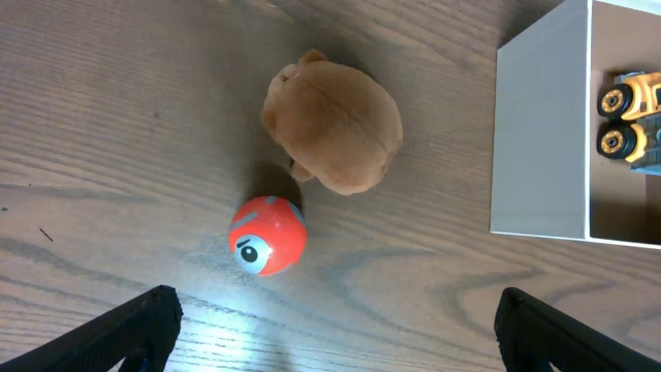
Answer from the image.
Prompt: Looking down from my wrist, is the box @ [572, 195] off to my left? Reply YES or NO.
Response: NO

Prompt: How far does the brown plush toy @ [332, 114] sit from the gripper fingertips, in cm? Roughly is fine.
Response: 15 centimetres

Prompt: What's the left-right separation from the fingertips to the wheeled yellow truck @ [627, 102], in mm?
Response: right by 284 millimetres

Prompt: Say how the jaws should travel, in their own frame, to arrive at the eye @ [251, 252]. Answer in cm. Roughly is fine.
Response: left by 5 centimetres, down by 7 centimetres, forward by 11 centimetres

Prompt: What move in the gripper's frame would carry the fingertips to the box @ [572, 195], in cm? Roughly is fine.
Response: right by 17 centimetres, down by 3 centimetres, forward by 13 centimetres

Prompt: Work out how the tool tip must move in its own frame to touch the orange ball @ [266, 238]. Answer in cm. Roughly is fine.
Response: left by 4 centimetres, down by 6 centimetres, forward by 12 centimetres

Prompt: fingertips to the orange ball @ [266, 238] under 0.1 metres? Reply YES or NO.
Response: NO

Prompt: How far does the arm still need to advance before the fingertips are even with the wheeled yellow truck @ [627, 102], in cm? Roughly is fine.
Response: 25 centimetres

